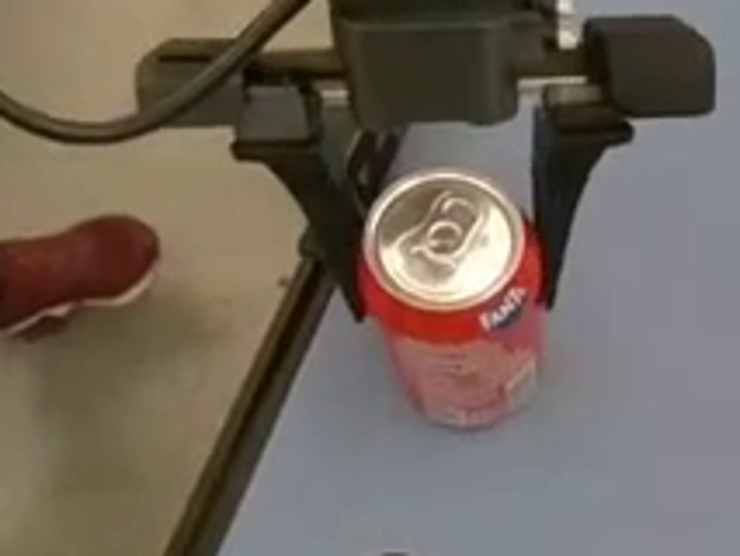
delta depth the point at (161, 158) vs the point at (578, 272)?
approximately 1.08 meters
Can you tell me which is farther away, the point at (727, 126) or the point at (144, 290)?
the point at (144, 290)
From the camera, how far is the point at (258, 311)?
approximately 1.47 meters
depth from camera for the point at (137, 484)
approximately 1.39 meters
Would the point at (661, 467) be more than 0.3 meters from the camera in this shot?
yes
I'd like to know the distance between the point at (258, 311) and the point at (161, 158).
approximately 0.26 meters
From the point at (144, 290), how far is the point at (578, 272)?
approximately 1.04 meters
